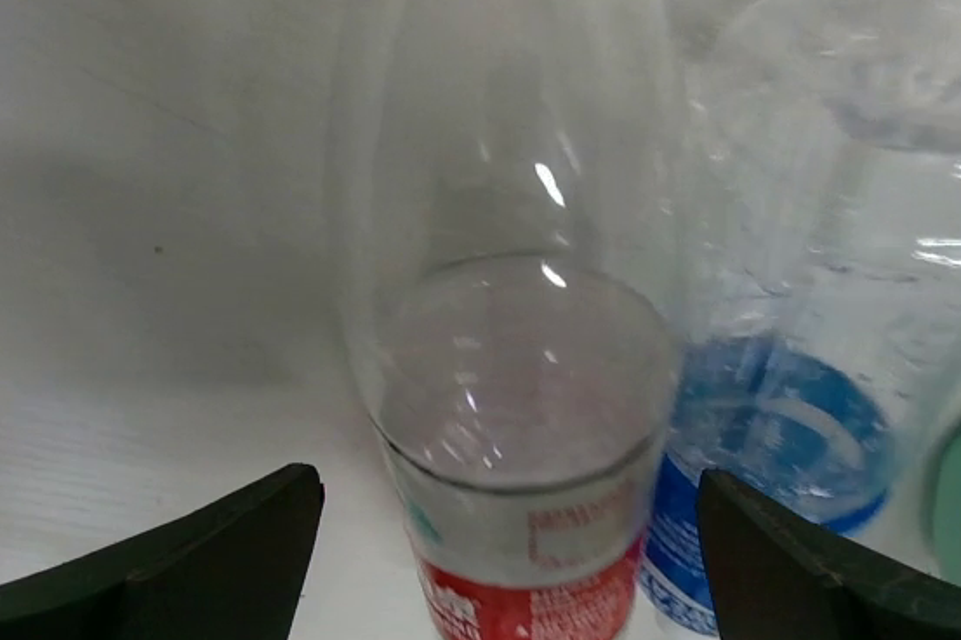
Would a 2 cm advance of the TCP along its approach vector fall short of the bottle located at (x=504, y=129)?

Yes

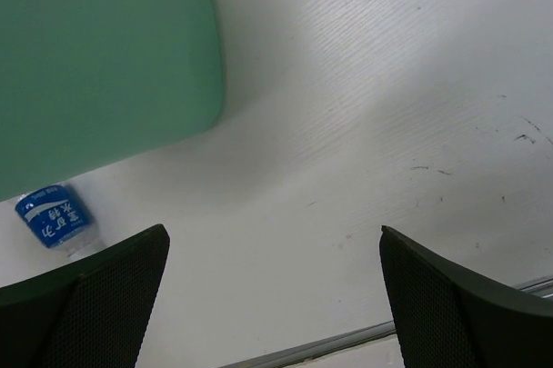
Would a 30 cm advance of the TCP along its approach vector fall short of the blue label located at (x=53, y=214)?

No

